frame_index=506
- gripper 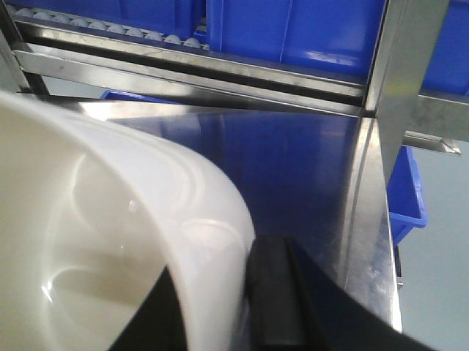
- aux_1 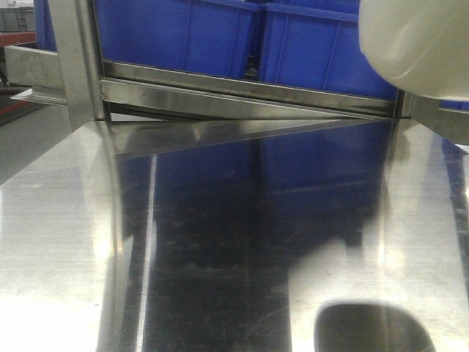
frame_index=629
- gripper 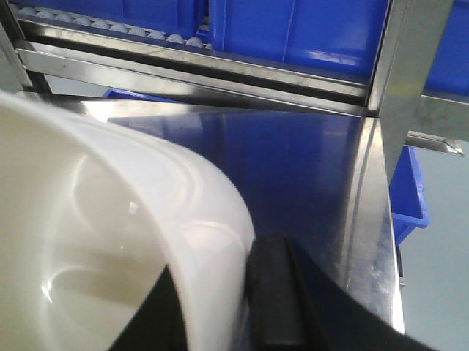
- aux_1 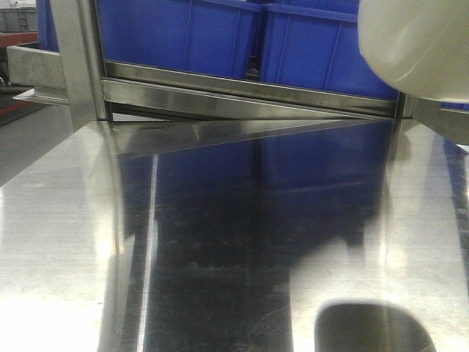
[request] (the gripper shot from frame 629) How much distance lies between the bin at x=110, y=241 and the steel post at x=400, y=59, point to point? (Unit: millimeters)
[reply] approx. 431 mm
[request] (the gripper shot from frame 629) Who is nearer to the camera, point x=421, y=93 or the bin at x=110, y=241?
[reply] the bin at x=110, y=241
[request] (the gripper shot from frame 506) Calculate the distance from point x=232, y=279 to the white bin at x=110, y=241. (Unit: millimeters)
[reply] approx. 90 mm
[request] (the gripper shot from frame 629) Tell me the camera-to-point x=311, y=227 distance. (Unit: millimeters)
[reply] approx. 386 mm
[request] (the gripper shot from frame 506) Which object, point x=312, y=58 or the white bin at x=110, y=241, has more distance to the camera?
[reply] point x=312, y=58
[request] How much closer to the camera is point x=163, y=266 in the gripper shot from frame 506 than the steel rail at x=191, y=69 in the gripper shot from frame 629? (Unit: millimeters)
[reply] 411 mm
